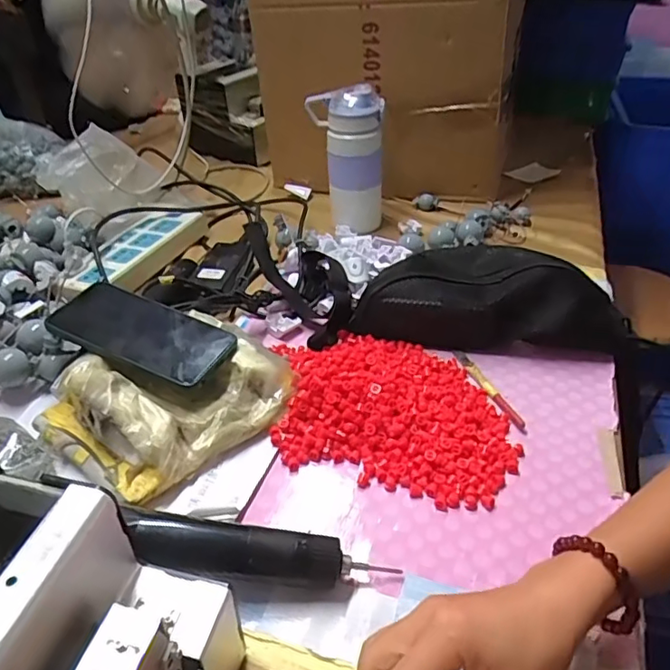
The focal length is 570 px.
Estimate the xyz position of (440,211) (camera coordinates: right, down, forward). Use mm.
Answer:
(175, -205, 947)

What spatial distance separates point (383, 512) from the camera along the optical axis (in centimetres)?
44.3

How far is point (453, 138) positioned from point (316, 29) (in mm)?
315

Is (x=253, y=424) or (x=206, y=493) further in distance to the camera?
(x=253, y=424)

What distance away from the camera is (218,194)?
3.089ft

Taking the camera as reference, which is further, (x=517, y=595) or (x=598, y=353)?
(x=598, y=353)

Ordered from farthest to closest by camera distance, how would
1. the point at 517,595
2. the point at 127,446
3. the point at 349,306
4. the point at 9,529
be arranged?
the point at 349,306, the point at 127,446, the point at 9,529, the point at 517,595

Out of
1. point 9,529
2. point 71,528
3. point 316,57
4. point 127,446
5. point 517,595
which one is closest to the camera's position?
point 71,528

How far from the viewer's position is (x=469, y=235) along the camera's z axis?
2.655ft

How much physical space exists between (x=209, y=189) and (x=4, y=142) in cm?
49.5

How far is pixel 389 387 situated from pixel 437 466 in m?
0.090

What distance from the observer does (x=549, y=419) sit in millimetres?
523

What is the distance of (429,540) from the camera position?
421 millimetres

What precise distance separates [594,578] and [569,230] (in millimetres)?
673

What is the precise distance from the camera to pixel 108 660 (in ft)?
0.855

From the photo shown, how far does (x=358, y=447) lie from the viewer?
0.487 metres

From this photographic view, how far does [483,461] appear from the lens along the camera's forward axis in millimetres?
470

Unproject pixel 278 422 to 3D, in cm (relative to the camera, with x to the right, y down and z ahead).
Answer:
(-5.0, 7.8, 50.9)

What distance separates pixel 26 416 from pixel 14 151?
766 millimetres

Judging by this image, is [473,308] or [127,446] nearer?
[127,446]

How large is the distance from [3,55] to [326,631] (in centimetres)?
139.5

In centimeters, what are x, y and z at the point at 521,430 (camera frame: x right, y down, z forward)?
(16.5, 8.5, 50.7)

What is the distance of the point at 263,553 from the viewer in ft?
1.248
